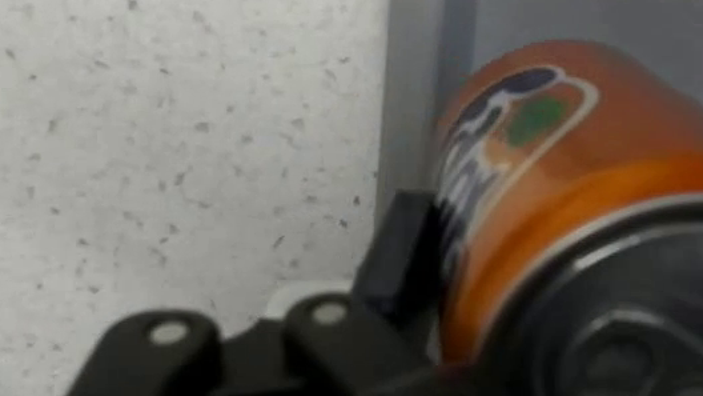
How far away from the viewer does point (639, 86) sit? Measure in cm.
15.6
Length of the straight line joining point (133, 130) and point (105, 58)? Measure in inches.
0.8
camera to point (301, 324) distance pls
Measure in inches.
4.7
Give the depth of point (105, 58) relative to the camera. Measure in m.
0.241
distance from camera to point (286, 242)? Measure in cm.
25.8
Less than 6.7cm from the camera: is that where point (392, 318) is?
Nope
